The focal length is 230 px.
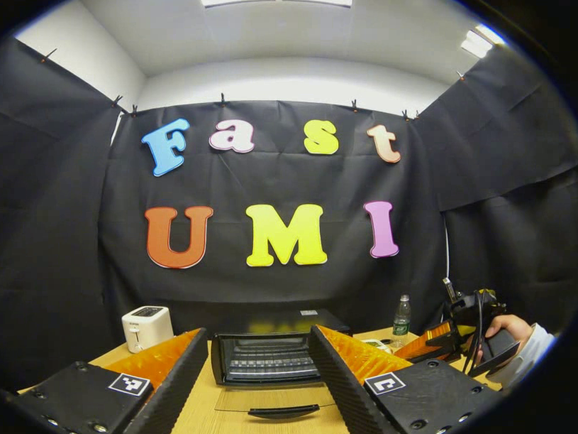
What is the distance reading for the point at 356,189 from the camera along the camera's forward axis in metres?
1.046

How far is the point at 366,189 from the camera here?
1.056 m

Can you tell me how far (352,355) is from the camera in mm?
96

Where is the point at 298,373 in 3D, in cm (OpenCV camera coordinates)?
(3.9, 44.3, 44.5)

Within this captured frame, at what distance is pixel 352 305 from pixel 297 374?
50.0cm

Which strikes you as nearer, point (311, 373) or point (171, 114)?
point (311, 373)

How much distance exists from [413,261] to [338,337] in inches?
40.69

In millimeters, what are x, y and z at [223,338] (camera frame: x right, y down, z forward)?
(-135, 296, 407)

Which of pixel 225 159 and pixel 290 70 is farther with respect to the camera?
pixel 290 70

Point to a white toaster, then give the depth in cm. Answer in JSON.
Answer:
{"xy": [146, 327], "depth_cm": 48.4}

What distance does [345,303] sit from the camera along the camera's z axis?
2.854 feet

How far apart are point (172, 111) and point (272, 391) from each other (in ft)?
4.827

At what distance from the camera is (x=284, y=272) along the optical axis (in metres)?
0.880

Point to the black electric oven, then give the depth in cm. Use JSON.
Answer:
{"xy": [267, 355], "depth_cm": 53.9}

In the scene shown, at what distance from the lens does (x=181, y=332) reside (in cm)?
72.4

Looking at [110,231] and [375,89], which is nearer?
[110,231]

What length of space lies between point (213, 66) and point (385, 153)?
5.101 feet

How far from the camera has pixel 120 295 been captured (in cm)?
73.1

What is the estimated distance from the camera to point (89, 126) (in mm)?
660
